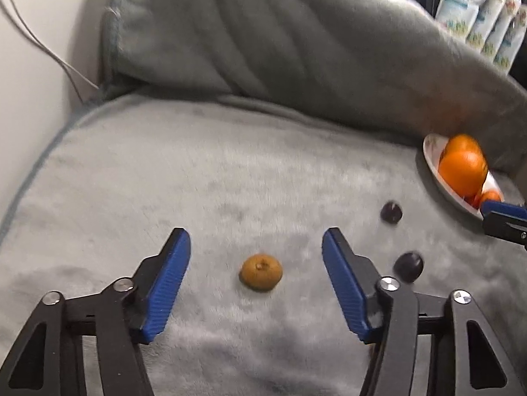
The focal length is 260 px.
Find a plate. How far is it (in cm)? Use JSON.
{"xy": [436, 179], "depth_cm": 28.9}
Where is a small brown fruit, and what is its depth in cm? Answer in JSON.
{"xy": [260, 272], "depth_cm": 16.4}
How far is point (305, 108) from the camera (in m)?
0.341
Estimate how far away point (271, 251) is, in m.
0.196
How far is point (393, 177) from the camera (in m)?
0.301
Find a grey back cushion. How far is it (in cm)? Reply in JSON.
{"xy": [305, 41], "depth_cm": 27.2}
